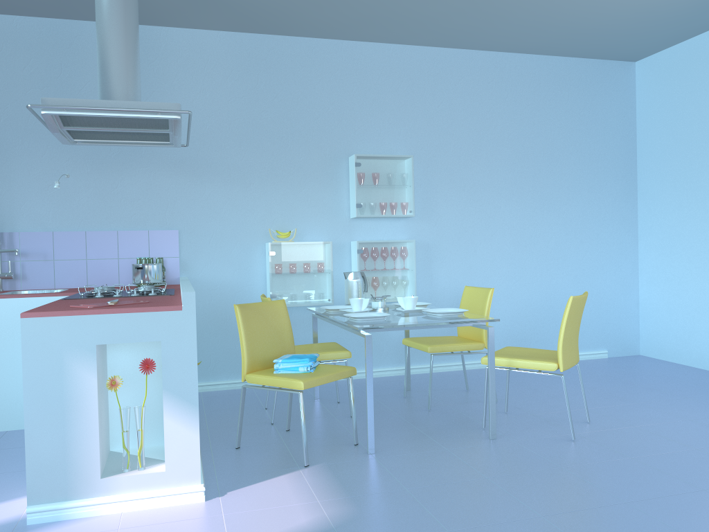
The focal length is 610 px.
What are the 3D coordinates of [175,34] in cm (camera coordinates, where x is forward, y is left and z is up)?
(419, 122, 157)

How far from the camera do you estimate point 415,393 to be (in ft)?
13.3

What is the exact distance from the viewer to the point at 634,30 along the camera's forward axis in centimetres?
446

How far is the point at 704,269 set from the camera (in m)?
4.56

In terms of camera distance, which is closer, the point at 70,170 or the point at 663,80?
the point at 70,170

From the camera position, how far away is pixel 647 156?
5113 mm

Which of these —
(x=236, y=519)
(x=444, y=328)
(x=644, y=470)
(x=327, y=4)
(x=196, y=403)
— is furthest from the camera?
(x=444, y=328)

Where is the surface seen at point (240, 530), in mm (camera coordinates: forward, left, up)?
(2081, 386, -898)

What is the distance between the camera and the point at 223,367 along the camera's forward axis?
430 centimetres

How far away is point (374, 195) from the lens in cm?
443

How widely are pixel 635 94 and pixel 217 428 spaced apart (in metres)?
4.35

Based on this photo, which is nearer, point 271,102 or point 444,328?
point 271,102

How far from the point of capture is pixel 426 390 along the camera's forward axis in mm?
4126

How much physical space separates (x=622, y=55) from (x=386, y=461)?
4.04m

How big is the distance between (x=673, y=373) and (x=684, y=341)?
41cm

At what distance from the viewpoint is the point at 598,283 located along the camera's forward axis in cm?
515

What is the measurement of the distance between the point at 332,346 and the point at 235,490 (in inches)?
53.3

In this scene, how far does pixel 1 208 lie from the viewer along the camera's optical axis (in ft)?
12.8

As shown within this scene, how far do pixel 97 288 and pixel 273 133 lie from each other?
1.74 m

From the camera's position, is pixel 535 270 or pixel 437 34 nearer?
pixel 437 34

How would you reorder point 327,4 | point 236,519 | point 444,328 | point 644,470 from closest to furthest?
point 236,519 < point 644,470 < point 327,4 < point 444,328

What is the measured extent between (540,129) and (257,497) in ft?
12.4

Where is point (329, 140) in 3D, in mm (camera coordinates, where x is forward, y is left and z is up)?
(4494, 185, 915)
